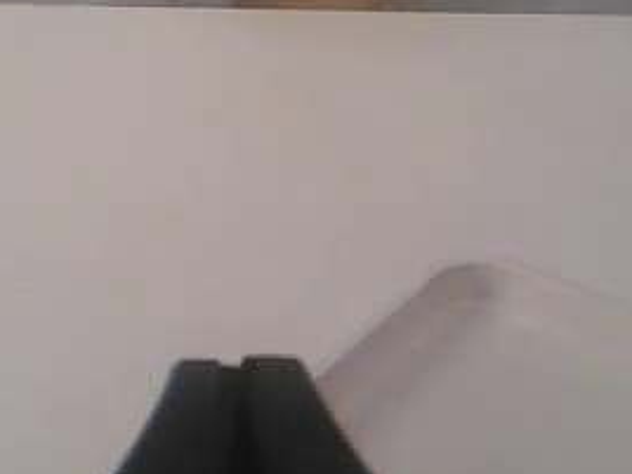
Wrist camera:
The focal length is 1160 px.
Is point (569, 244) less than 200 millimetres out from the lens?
nope

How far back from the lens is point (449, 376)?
433 millimetres

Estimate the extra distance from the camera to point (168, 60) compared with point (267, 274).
171 millimetres

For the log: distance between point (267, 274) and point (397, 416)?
96 millimetres

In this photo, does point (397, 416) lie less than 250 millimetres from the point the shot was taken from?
nope

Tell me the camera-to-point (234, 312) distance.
462 millimetres

